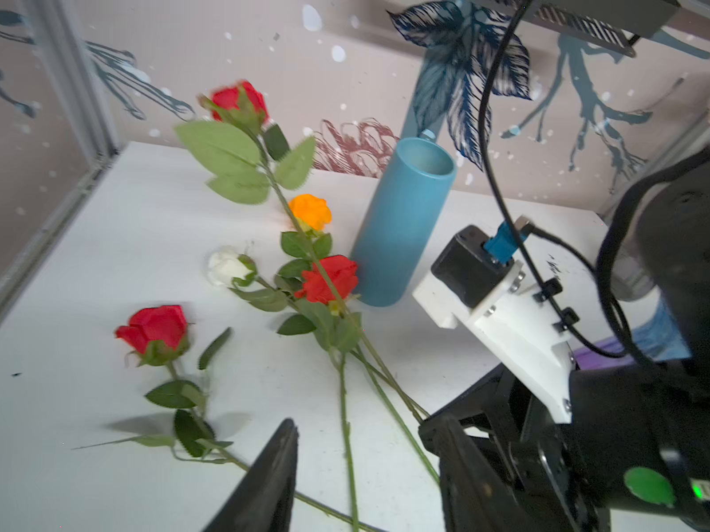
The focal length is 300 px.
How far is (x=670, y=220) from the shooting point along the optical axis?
0.293 ft

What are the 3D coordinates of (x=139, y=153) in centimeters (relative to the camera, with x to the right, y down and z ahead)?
(-38.3, -18.9, 54.6)

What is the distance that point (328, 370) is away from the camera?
0.376 meters

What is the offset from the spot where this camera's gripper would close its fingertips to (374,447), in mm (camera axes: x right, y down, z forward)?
(19, 138, 238)

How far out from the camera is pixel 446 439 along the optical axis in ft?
0.279

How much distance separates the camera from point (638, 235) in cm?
9.4

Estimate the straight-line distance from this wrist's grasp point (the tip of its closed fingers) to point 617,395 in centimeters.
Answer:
11.9

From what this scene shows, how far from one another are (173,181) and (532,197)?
0.822 m

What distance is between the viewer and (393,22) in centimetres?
48.5

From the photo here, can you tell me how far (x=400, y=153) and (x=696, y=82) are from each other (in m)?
0.759

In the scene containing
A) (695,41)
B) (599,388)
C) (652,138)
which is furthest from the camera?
(652,138)

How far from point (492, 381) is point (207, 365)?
30.5 cm

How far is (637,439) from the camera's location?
0.118 m

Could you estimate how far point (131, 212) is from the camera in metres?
0.460

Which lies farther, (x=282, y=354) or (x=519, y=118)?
(x=519, y=118)

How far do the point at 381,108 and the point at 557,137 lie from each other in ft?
1.371

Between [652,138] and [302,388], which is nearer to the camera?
[302,388]

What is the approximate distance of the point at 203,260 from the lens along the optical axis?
43.5 centimetres

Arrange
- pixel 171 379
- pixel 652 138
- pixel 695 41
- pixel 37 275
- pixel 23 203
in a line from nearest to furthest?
pixel 171 379, pixel 37 275, pixel 23 203, pixel 695 41, pixel 652 138

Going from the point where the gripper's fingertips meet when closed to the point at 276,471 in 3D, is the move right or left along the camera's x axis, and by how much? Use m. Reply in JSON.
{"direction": "left", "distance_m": 0.022}

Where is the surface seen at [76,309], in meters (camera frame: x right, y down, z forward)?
(-0.319, 0.047, 0.358)

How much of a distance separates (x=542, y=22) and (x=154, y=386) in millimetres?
606

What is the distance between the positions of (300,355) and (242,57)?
1.510 ft

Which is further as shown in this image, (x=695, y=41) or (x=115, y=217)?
(x=695, y=41)

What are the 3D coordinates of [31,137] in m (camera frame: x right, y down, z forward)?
(-0.455, -0.170, 0.437)

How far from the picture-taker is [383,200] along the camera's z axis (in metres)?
0.336

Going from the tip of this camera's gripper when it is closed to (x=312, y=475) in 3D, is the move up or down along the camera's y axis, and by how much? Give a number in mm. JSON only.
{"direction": "down", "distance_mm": 148}
